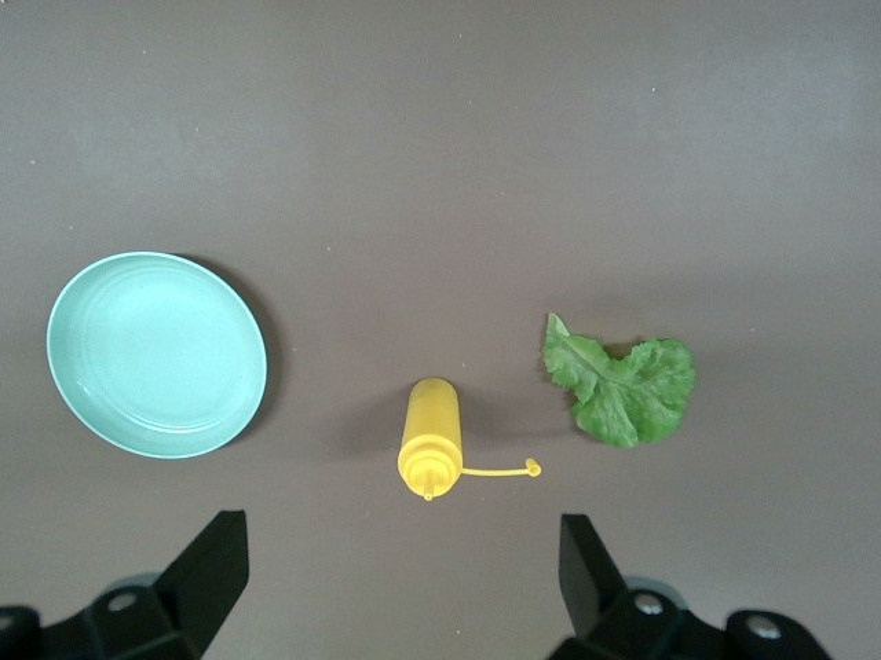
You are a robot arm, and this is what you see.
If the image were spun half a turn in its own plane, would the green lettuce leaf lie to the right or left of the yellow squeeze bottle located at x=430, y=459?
Left

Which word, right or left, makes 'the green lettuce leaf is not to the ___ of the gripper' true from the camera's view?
Left

